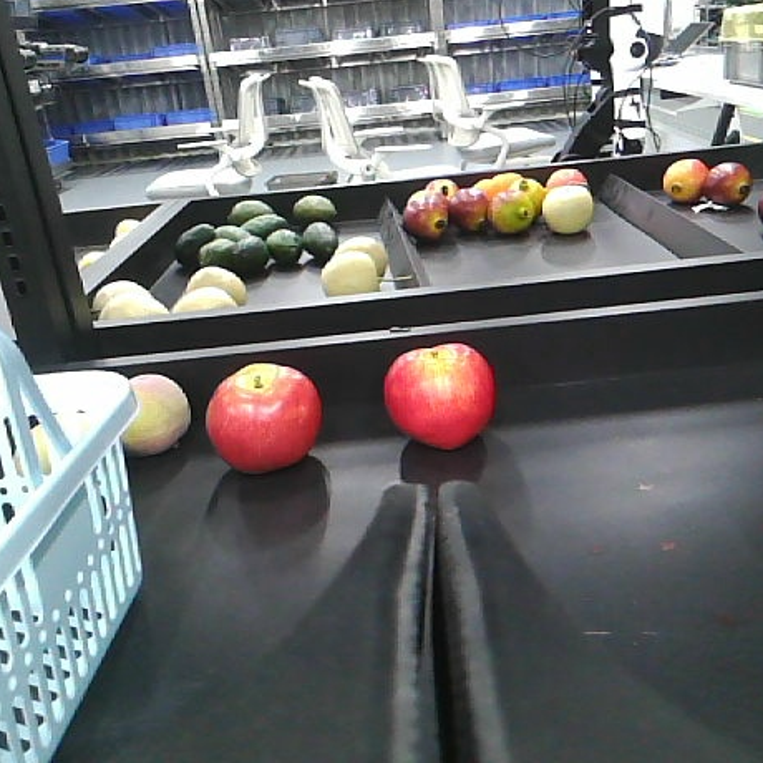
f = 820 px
Is the basket seen at <20, 554> positioned to the left or right of the gripper in this frame? Return JSON.
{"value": "left"}

Along the gripper's forward direction, how far do the fingertips have left to the basket seen at <20, 554>, in centimeters? Return JSON.
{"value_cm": 22.4}

In the image seen by the wrist camera, must the arm shift upward or downward to aim at the basket seen at <20, 554>? Return JSON.
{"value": "down"}

